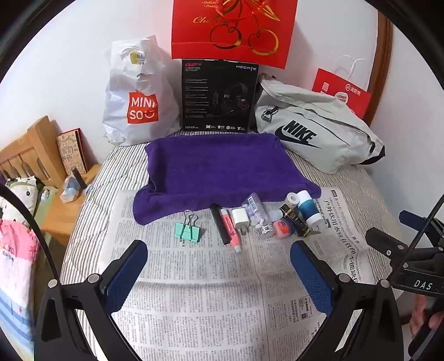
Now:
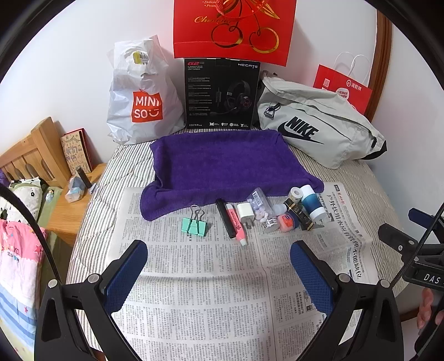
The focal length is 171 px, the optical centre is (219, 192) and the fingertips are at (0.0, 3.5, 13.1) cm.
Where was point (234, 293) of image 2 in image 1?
[227, 301]
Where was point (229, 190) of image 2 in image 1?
[224, 195]
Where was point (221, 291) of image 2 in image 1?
[214, 298]
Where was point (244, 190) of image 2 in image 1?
[239, 195]
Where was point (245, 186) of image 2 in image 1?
[241, 190]
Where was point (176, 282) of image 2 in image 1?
[168, 288]
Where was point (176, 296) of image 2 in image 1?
[168, 303]
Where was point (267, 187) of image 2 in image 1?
[263, 192]
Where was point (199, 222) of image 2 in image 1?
[192, 227]
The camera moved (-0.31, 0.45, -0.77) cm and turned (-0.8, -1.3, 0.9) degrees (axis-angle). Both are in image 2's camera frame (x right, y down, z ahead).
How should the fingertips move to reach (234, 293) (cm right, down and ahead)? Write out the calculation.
Same point in image 1: (227, 301)
Lens distortion: too large to triangulate
Depth ≈ 21.7 cm
Right of the camera ≈ 2.1 cm
Down from the camera ≈ 14.8 cm
Offset = (right, down, depth) - fingertips = (2.1, 14.8, 21.7) - (0.0, 3.5, 13.1) = (2.1, 11.3, 8.6) cm
Between the fingers? no
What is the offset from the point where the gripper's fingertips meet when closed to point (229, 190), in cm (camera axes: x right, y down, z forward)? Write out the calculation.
Same point in image 1: (224, 195)
Lens distortion: small
With the camera's turn undone = (224, 195) rotated by (0.8, 1.3, -0.9) degrees = (228, 193)
Parallax in y = 193 - 190 = 3 px, too small to triangulate
Depth ≈ 31.6 cm
Right of the camera = (x - centre x) × depth / focal length = (229 - 219) × 31.6 / 171 = 1.8 cm
Down from the camera = (y - centre y) × depth / focal length = (190 - 192) × 31.6 / 171 = -0.4 cm
Offset = (right, down, depth) - fingertips = (1.8, -0.4, 31.6) - (0.0, 3.5, 13.1) = (1.8, -3.9, 18.5) cm
Between the fingers? no
